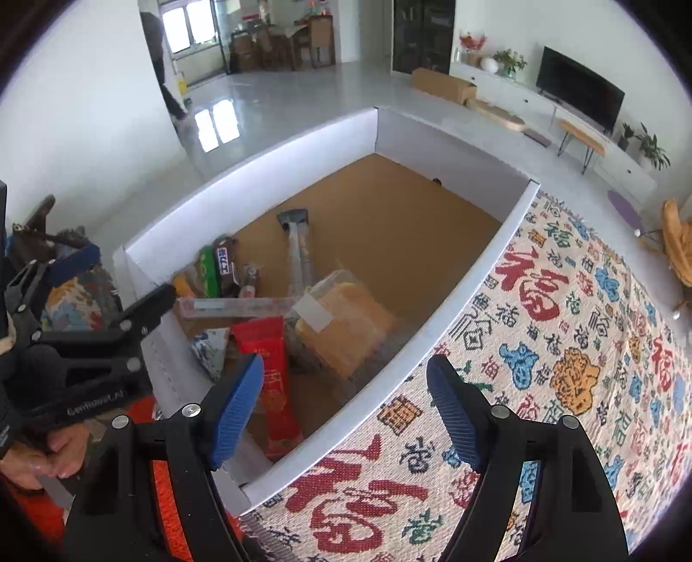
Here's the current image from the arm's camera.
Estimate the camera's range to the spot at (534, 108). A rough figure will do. 1.57 meters
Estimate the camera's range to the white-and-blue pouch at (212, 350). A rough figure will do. 0.24 meters
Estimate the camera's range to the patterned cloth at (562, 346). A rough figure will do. 0.26 meters
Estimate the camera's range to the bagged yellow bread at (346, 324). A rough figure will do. 0.23 meters
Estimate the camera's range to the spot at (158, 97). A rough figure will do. 1.08 meters
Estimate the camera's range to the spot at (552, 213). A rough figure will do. 0.39 meters
